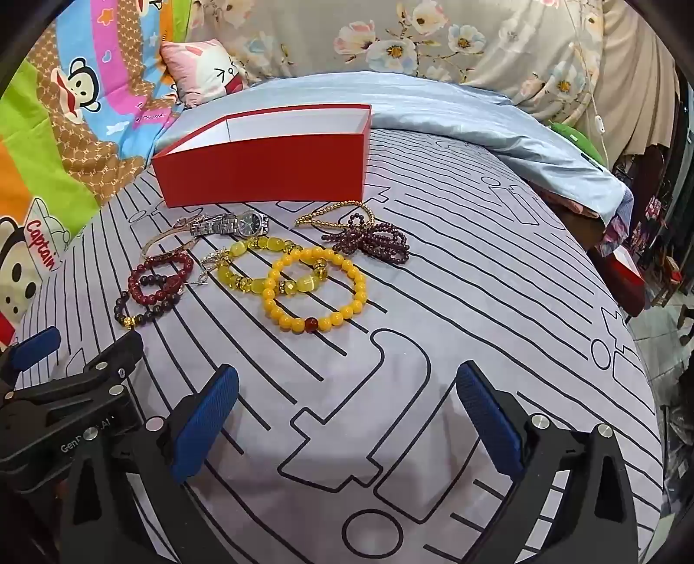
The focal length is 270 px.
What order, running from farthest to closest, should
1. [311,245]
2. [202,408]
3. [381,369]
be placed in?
1. [311,245]
2. [381,369]
3. [202,408]

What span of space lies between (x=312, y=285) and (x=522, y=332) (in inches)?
5.45

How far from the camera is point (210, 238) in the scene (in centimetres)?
21.1

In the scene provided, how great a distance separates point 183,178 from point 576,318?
1.237ft

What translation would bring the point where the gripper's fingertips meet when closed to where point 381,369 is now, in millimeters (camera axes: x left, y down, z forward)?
(-16, 3, 5)

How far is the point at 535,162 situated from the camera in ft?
1.31

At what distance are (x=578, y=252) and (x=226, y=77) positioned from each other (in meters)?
1.23

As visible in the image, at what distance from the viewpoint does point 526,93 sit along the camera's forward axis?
749 mm

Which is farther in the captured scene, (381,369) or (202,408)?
(381,369)

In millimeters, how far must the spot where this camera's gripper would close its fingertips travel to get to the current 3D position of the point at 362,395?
16

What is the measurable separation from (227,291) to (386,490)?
153 millimetres

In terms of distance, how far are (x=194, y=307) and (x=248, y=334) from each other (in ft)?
0.16

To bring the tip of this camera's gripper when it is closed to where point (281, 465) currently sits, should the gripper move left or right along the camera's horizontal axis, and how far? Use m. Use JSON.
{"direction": "left", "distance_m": 0.031}

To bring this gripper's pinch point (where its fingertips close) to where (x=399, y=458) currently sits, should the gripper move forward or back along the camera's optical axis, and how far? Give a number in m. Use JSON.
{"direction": "back", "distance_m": 0.027}

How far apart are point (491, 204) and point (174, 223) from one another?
0.33 m

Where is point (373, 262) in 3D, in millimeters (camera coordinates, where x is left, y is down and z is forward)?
(-17, -21, 187)

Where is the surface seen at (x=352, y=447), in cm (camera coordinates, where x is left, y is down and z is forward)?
(-0.2, 7.0, 10.6)

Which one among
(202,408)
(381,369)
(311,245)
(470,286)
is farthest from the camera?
(311,245)

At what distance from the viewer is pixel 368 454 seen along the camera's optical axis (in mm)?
104

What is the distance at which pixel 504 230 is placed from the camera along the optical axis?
0.21 m

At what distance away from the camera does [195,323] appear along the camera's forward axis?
0.15 metres

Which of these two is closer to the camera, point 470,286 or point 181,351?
point 181,351

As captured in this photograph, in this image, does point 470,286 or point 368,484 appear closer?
point 368,484

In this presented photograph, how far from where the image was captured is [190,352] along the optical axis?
13.8 cm

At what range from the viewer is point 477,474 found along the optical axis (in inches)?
3.67

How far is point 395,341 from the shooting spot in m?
0.14

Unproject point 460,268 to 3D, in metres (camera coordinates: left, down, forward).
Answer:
(-0.080, -0.017, 0.181)
